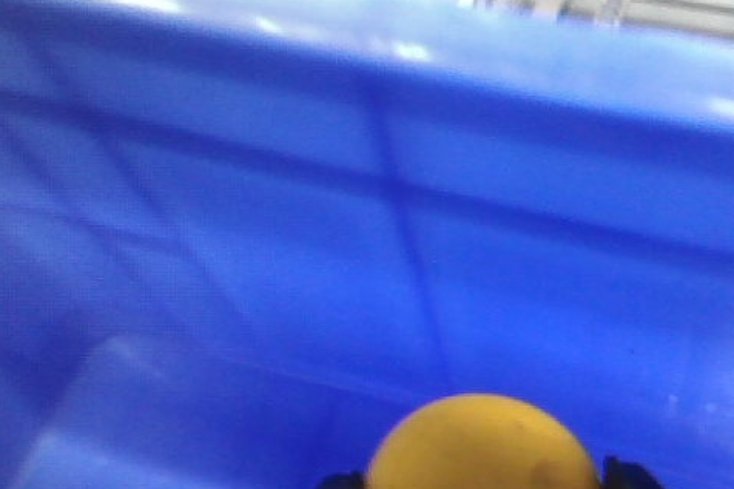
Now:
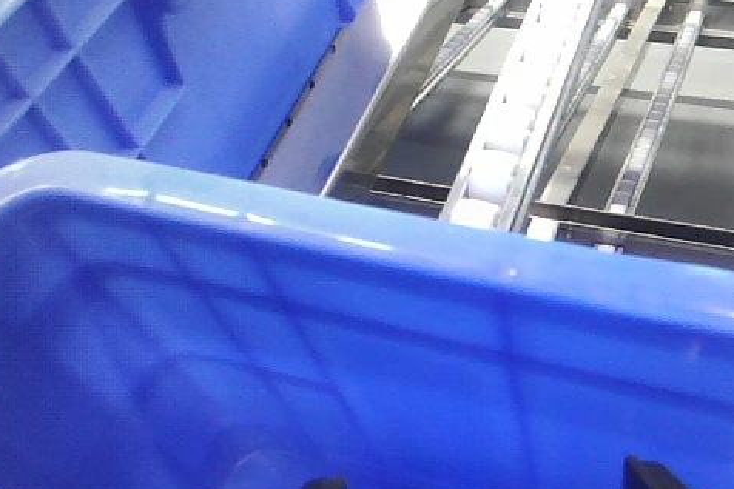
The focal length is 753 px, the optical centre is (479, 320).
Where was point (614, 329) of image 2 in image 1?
[533, 129]
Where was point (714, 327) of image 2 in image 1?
[676, 118]
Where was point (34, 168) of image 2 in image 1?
out of view
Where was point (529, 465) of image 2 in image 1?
[436, 350]
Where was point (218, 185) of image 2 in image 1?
out of view
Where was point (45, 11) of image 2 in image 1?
out of view
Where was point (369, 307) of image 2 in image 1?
[193, 110]
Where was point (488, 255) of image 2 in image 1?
[348, 10]
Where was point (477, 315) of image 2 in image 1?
[341, 116]
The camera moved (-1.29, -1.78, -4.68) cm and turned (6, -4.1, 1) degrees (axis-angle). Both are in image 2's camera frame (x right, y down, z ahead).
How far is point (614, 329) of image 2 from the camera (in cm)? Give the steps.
In image 1: (533, 129)
Lens distortion: small
Corrected for the turn = (533, 129) rotated by (-6, 4.1, -1) degrees = (583, 209)
Shift in y = 209 - 329 = -120 px
Pixels from centre = 209 - 320 = -111 px
Depth = (focal length * move down - pixels from centre * move ahead) / shift = (753 * (-1.78) - (-111) * (-4.68)) / (-120) = (-1340.34 - 519.48) / (-120) = -1859.82 / (-120) = 15.5 cm
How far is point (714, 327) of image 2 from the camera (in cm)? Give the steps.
In image 1: (676, 118)
Lens distortion: small
Corrected for the turn = (676, 118) rotated by (-6, 4.1, -1) degrees = (727, 193)
Shift in y = 193 - 327 = -134 px
Pixels from centre = 193 - 320 = -127 px
Depth = (focal length * move down - pixels from centre * move ahead) / shift = (753 * (-1.78) - (-127) * (-4.68)) / (-134) = (-1340.34 - 594.36) / (-134) = -1934.7 / (-134) = 14.4 cm
